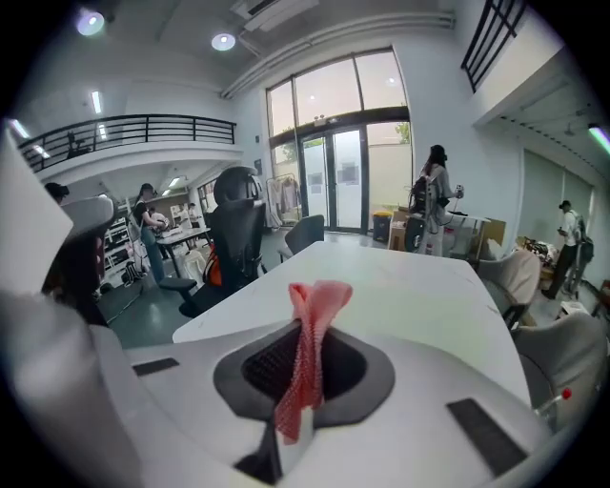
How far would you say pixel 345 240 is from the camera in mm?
3046

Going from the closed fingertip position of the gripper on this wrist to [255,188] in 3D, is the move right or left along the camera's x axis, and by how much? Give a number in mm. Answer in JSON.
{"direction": "left", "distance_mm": 235}

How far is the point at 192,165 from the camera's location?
3.16 metres

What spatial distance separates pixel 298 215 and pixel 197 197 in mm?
4147

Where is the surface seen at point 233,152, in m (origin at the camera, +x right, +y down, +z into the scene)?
(-2.190, -2.817, 3.553)

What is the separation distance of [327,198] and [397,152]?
1855 millimetres

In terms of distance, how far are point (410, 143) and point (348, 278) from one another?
10.689 feet

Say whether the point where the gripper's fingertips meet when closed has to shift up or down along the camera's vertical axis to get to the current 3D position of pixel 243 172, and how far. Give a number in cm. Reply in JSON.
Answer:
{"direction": "up", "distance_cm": 39.8}

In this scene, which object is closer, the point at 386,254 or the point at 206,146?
the point at 386,254

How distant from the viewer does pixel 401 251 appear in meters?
2.03

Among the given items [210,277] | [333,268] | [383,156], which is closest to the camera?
[333,268]

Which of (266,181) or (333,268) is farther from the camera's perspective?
(266,181)

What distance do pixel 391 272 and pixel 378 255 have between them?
0.13 meters

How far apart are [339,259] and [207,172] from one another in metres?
6.19

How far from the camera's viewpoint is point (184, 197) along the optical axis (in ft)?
13.69

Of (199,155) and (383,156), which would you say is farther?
(199,155)

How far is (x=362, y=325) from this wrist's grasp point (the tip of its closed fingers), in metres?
0.23

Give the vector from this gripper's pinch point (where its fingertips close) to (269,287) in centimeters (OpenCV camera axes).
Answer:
(-10.9, 6.5, 31.1)

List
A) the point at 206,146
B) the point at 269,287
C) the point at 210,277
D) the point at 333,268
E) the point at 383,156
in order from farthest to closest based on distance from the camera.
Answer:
the point at 206,146, the point at 383,156, the point at 210,277, the point at 333,268, the point at 269,287

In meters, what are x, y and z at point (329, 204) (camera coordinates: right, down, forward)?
(0.520, -1.059, 3.411)

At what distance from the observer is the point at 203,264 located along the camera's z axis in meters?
1.87

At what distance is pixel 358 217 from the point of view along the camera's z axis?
318.9 cm

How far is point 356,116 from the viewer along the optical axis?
91.30 inches

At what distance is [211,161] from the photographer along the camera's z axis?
10.992ft

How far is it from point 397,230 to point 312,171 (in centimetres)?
245.0

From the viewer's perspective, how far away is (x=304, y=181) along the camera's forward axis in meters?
3.50

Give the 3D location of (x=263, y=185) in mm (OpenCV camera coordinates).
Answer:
(-1249, -1761, 3782)
